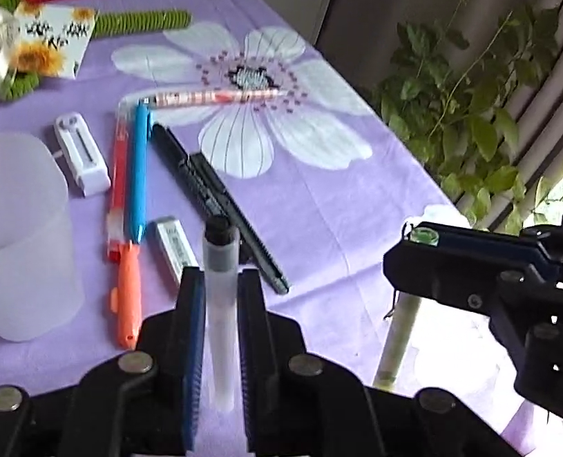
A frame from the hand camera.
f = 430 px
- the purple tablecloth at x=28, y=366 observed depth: 7.8 inches
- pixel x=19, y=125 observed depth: 11.4 inches
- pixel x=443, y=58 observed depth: 24.2 inches
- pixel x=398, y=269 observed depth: 5.6 inches
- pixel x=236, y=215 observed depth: 11.6 inches
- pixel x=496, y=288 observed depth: 4.4 inches
